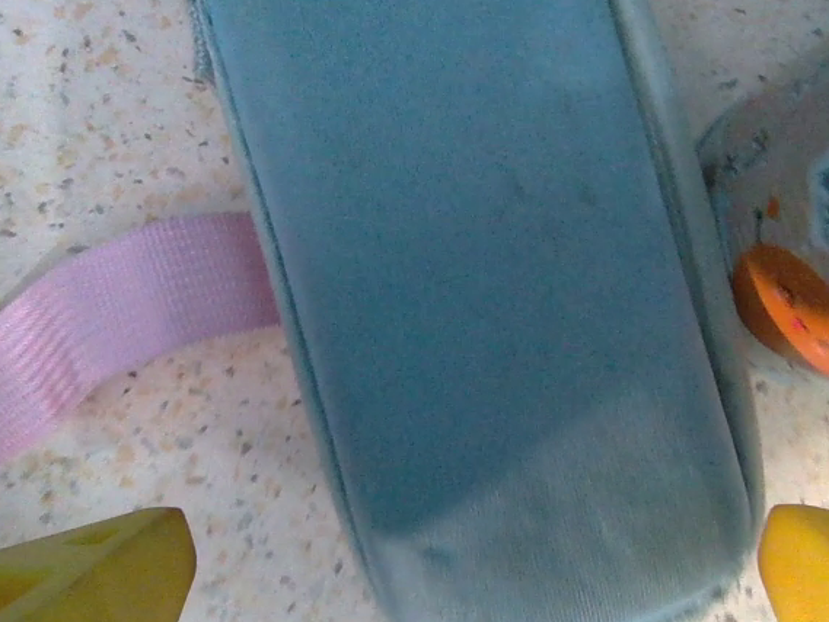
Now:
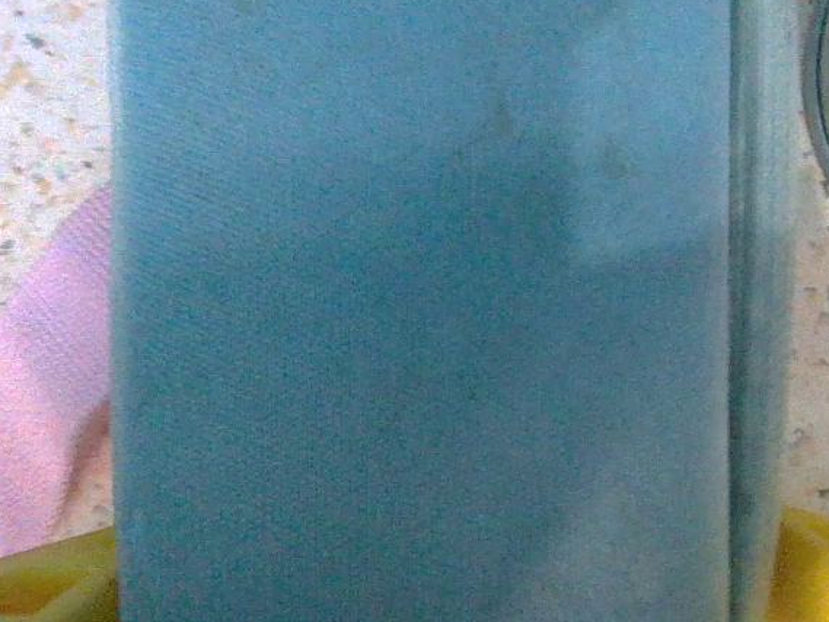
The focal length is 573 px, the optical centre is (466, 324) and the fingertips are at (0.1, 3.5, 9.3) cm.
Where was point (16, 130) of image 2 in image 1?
[97, 98]
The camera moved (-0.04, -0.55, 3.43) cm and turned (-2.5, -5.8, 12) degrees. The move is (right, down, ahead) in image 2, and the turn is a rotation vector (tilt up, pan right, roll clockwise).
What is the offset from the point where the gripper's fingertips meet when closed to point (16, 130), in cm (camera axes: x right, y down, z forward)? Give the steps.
Match in image 1: (97, 98)
Lens distortion: small
Without the rotation = (97, 98) rotated by (2.5, 5.8, -12) degrees = (131, 156)
Parallax in x = 131 − 16 = 115 px
Pixels from centre = 131 − 466 = -335 px
Depth = (focal length × move right − pixels from centre × move ahead) ÷ parallax = (573 × (-0.04) − (-335) × 3.43) ÷ 115 = (-22.92 − (-1149.05)) ÷ 115 = 1126.13 ÷ 115 = 9.8 cm
Right of the camera = (x − centre x) × depth ÷ focal length = (16 − 466) × 9.8 ÷ 573 = -7.7 cm
Down from the camera = (y − centre y) × depth ÷ focal length = (130 − 324) × 9.8 ÷ 573 = -3.3 cm
Offset = (right, down, depth) − fingertips = (-7.7, -3.3, 9.8) − (0.1, 3.5, 9.3) = (-7.8, -6.8, 0.5) cm
If I closed now, would that point be between the fingertips? no
